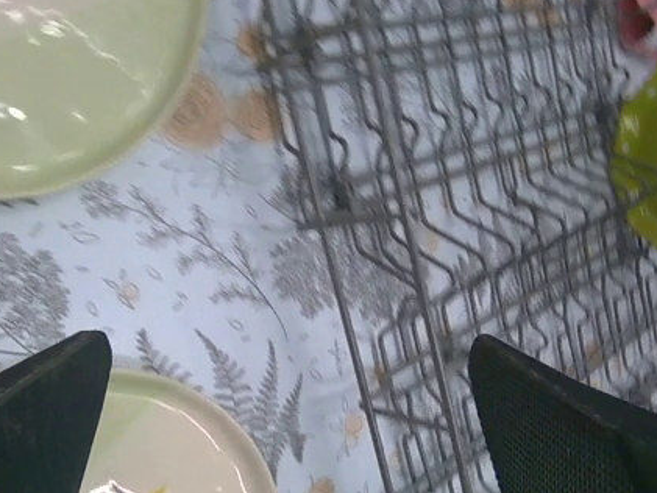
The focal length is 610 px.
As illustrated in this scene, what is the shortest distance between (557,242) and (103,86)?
1.176 ft

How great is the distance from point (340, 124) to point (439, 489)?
0.24 meters

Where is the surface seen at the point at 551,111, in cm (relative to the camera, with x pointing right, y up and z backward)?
(17.0, 10.3, -48.3)

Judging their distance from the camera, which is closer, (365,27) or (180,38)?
(180,38)

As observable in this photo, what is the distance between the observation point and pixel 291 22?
33.4 cm

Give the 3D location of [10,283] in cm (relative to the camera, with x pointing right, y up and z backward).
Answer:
(-13.3, -1.5, -24.6)

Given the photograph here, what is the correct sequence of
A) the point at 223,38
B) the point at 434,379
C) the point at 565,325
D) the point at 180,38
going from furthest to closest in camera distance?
the point at 565,325 → the point at 434,379 → the point at 223,38 → the point at 180,38

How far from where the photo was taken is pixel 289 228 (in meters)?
0.33

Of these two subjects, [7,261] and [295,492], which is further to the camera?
[295,492]

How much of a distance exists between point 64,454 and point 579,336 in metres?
0.46

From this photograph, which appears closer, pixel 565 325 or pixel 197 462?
pixel 197 462

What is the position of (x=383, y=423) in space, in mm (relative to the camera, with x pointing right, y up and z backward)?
(33, -108, -370)

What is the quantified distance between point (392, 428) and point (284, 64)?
22.2 centimetres

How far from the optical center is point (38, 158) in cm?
24.8

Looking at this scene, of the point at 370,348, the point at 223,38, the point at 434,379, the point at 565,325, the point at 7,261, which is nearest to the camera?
the point at 7,261

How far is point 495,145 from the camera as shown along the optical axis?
440 mm

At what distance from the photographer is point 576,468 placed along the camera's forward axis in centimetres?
9.4

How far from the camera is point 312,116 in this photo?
34.4 cm

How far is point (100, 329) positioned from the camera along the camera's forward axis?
27.1cm

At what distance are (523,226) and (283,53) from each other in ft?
0.75

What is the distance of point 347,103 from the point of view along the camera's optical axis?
0.36 metres

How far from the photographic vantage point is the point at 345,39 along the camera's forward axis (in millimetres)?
358

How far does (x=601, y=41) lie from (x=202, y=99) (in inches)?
14.85
